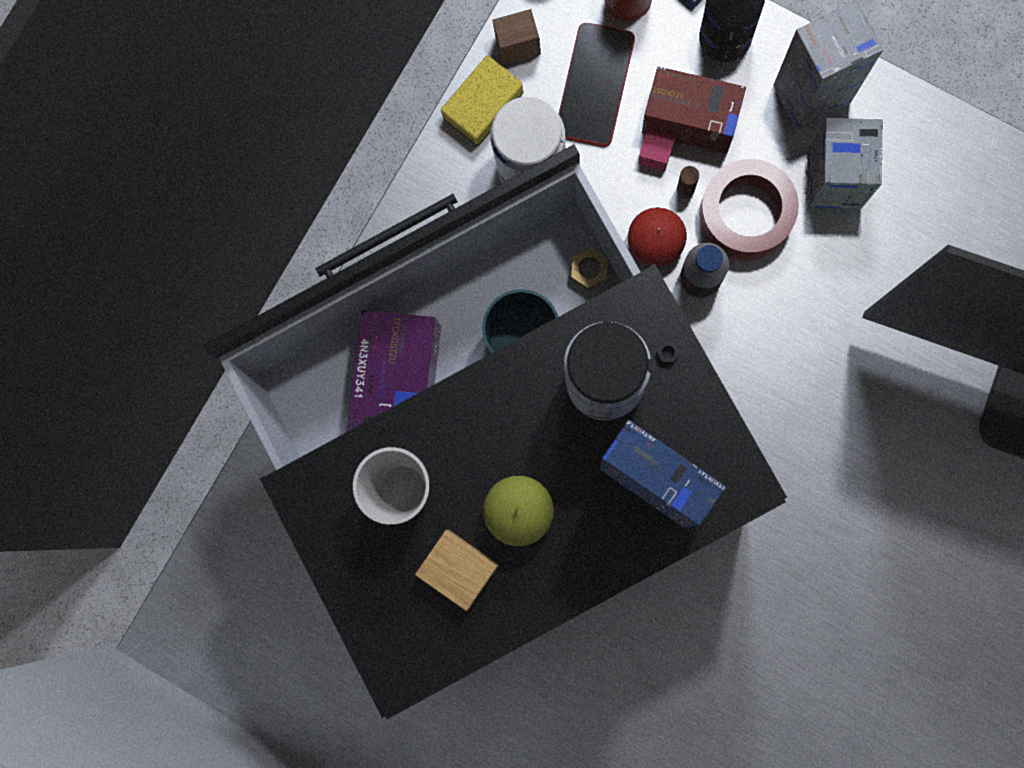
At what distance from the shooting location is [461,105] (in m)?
1.627

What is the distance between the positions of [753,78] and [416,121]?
34.01 inches

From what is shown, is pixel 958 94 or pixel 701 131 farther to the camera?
pixel 958 94

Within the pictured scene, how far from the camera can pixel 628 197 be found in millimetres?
1637

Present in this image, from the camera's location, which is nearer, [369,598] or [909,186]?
[369,598]

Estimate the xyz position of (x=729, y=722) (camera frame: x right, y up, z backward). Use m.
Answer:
(0.258, -0.402, -1.559)

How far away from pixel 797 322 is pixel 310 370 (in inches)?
23.44

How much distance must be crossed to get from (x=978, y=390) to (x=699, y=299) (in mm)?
352

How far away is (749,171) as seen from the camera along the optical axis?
158.4 centimetres

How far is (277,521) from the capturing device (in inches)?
63.65

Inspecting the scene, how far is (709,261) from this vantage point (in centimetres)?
149.8

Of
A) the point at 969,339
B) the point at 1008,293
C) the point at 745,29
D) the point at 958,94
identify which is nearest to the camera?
the point at 1008,293

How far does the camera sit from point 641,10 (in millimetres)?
1639

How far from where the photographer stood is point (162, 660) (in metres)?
1.606

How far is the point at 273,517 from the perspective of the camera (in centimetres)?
161.8

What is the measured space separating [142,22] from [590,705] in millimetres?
937

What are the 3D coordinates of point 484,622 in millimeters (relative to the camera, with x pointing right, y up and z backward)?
(-27, -230, -1267)
